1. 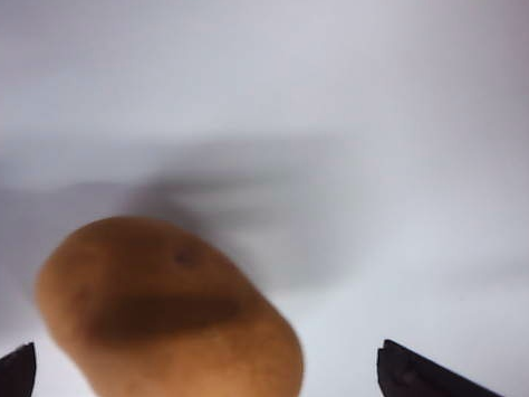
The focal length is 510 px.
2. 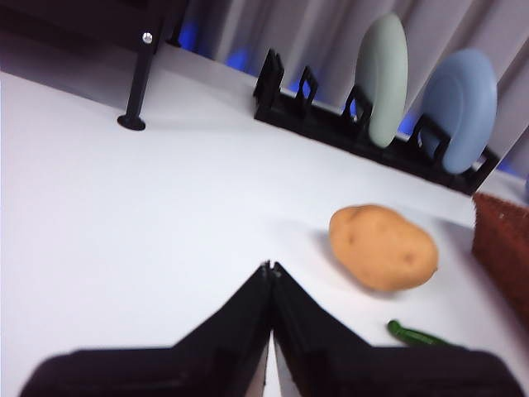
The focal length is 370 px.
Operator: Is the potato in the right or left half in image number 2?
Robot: right
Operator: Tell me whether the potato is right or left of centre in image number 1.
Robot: left
